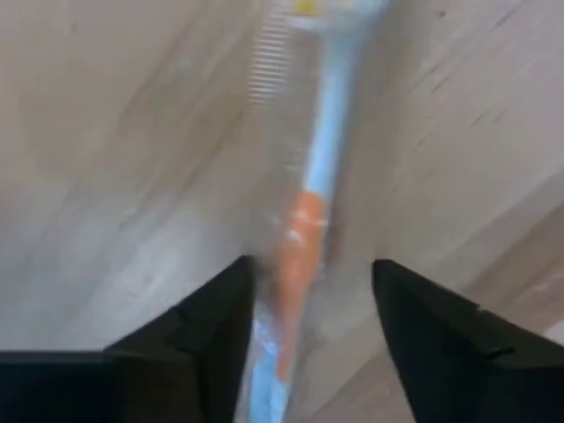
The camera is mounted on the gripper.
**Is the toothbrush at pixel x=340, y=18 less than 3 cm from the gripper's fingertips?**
no

